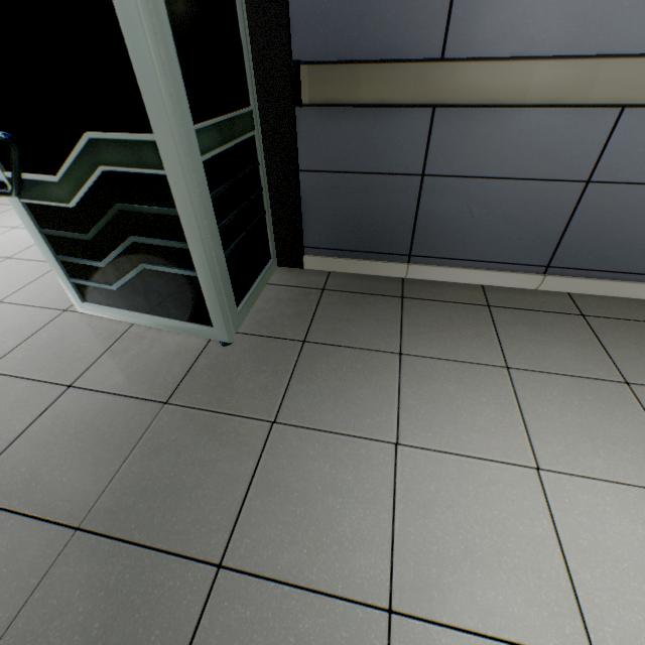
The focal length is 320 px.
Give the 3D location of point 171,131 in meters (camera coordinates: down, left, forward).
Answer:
(-0.64, 0.50, 1.08)

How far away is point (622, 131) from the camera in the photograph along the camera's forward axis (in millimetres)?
1491

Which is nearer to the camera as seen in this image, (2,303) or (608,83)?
(608,83)

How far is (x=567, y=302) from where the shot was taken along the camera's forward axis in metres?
1.92

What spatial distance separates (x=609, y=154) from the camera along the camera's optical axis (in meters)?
1.55

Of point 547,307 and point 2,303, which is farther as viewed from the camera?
point 2,303

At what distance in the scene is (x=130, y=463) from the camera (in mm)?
1214

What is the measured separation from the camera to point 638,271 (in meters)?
1.86

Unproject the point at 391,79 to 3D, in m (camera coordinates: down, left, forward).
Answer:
(-1.13, -0.32, 1.50)

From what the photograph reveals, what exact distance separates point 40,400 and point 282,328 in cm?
115

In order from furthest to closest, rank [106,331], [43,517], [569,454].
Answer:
[106,331]
[569,454]
[43,517]

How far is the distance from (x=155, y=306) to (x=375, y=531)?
1.47m

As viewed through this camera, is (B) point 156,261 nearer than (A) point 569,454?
No

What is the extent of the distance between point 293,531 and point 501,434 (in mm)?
863

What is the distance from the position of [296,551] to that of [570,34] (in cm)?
222

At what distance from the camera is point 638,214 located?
1.68 meters

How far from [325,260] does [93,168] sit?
4.38ft

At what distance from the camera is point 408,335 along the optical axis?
1.73 metres

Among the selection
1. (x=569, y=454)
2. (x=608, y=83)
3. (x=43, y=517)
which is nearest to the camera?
(x=43, y=517)

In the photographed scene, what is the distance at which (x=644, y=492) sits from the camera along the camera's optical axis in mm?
1097

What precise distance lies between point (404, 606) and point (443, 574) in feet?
0.47

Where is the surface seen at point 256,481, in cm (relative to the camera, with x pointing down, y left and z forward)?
(57, 24, 115)

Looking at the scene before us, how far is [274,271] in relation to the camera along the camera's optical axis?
227 cm
